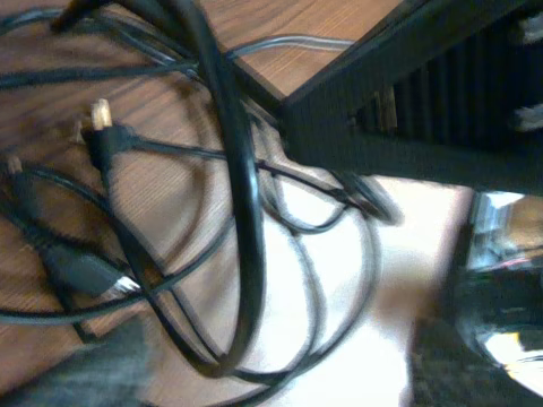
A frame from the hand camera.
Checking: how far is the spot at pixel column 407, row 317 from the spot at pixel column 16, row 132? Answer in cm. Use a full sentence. The direct distance between the spot at pixel column 407, row 317 and the spot at pixel column 16, row 132 works out to 32.7 centimetres.
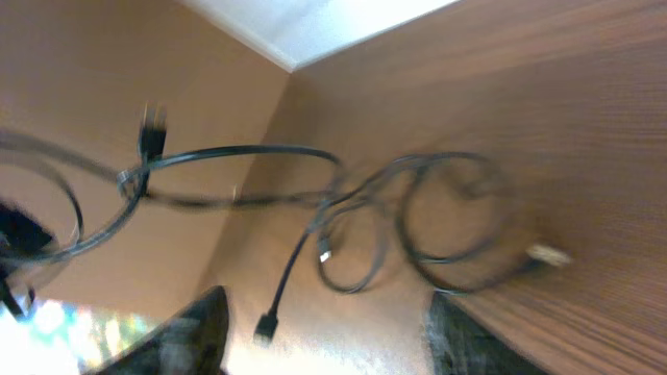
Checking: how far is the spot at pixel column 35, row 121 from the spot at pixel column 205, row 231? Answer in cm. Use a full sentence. The direct distance between the spot at pixel column 35, row 121 and the spot at pixel column 205, row 231 works out to 46.3 centimetres.
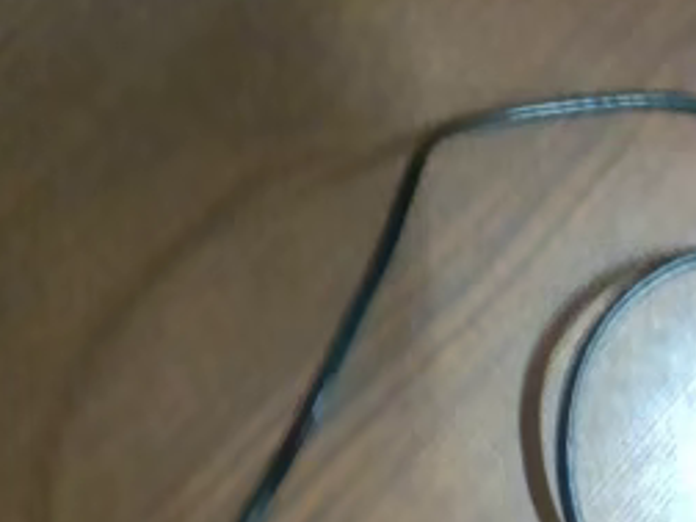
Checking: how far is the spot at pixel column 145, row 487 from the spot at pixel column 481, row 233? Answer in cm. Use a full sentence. The direct distance between the spot at pixel column 145, row 487 and the spot at pixel column 481, row 233 works out to 14.0 centimetres.
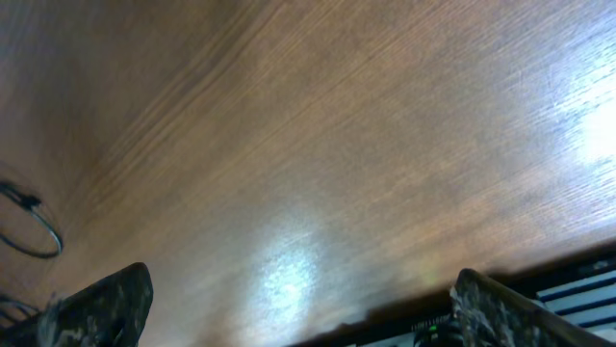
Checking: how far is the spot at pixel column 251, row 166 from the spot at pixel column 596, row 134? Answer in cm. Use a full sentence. The direct distance between the spot at pixel column 251, row 166 and the spot at pixel column 596, row 134 works out to 28.3 centimetres.
